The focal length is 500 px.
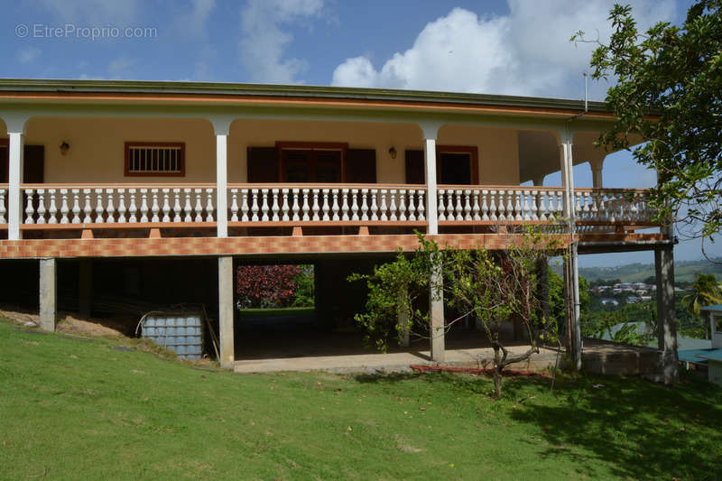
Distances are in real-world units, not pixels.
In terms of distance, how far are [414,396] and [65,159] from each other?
8251 millimetres

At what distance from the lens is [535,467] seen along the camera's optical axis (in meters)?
5.14

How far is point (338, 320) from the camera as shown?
13461 mm

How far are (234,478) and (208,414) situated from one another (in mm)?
1574

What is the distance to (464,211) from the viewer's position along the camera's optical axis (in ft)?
37.0

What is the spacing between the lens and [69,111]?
830 centimetres

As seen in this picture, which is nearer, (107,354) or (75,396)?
(75,396)

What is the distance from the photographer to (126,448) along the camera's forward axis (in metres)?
4.03

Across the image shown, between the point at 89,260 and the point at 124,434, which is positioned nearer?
the point at 124,434

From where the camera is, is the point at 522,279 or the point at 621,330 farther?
the point at 621,330

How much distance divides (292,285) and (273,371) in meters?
18.1

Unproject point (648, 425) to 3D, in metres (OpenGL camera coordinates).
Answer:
(4.12, -2.65, -7.20)

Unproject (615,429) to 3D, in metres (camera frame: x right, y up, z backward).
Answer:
(3.47, -2.57, -6.85)

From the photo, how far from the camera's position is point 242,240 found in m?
8.34

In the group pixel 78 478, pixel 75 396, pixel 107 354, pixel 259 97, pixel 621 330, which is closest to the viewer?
pixel 78 478

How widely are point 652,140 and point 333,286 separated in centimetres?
856

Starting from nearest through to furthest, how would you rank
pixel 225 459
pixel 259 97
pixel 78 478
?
pixel 78 478 → pixel 225 459 → pixel 259 97

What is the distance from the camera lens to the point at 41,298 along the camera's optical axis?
7.97m

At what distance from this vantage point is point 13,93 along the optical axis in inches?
311

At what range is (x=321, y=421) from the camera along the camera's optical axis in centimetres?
575

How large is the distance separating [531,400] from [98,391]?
590 centimetres

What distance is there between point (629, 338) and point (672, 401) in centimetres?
1138

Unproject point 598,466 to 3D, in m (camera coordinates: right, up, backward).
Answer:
(2.59, -2.46, -5.46)
